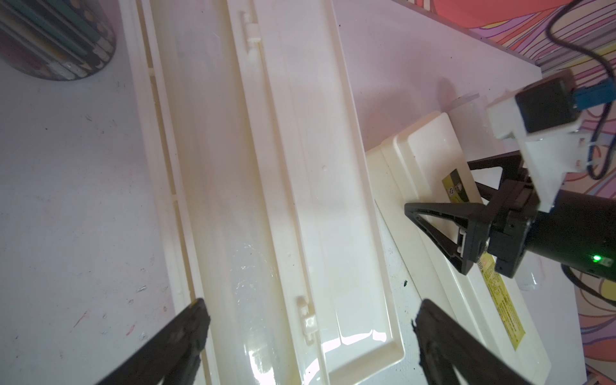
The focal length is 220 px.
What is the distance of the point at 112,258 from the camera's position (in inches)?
7.32

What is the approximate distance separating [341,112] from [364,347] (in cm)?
19.0

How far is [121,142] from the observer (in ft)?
0.646

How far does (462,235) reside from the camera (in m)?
0.217

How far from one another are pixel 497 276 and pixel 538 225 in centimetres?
10.0

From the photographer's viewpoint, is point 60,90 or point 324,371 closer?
point 324,371

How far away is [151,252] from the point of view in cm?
19.7

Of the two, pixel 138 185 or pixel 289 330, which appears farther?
pixel 138 185

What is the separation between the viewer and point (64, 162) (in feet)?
0.593

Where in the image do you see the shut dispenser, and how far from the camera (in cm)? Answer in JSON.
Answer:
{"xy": [430, 139], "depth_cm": 24.1}

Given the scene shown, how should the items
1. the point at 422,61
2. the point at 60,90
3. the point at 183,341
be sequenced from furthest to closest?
1. the point at 422,61
2. the point at 60,90
3. the point at 183,341

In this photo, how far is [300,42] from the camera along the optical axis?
183 mm

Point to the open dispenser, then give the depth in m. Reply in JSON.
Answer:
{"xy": [316, 166], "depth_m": 0.177}

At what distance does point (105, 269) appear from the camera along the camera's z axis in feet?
0.602

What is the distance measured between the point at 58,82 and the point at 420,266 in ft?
1.370

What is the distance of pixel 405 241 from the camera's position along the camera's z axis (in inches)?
11.24

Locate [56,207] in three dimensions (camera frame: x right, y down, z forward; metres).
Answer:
(-0.207, 0.014, 0.176)

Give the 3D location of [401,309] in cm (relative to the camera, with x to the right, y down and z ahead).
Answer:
(12.9, 15.6, 29.9)

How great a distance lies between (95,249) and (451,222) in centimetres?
33.8
